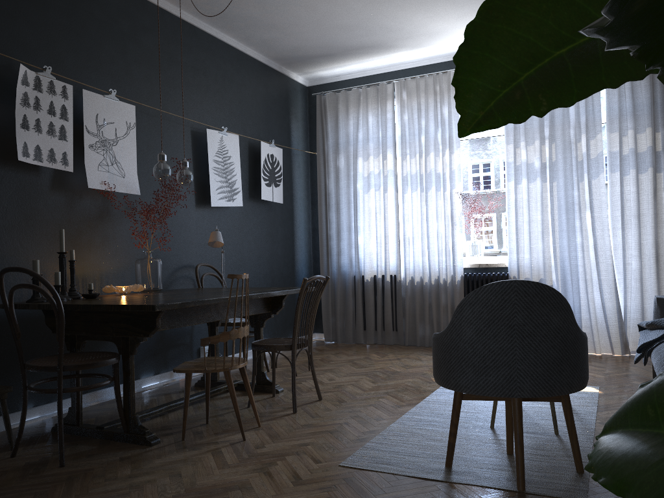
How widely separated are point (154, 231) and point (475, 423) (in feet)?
8.00

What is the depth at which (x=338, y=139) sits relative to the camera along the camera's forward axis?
6361 millimetres

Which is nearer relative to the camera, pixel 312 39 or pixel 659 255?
pixel 659 255

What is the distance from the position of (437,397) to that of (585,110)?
312 cm

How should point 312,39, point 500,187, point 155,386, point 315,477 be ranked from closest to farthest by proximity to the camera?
point 315,477 < point 155,386 < point 312,39 < point 500,187

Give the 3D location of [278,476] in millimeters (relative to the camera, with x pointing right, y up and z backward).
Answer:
(-225, -920, -2419)

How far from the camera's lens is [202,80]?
16.3 feet

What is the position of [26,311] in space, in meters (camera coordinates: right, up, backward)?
(-1.82, -0.32, -3.43)

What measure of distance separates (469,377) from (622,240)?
3.50m

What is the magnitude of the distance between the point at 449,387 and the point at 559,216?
347 cm

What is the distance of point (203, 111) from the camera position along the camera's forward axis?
4.98 m

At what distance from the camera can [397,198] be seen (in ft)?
19.7

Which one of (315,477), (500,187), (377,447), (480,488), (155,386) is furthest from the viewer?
(500,187)

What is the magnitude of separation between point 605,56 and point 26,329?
3.64 meters

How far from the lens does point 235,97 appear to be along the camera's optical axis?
5.41 meters

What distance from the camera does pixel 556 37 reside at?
1.46ft

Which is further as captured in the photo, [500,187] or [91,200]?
[500,187]

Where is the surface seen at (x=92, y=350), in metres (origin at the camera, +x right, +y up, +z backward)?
(-1.61, -0.62, -3.85)

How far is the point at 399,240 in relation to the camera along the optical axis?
599 cm

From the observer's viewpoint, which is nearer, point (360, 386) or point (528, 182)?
point (360, 386)

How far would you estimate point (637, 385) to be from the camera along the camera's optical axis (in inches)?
153

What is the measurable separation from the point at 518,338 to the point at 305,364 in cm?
312

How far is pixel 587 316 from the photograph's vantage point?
204 inches
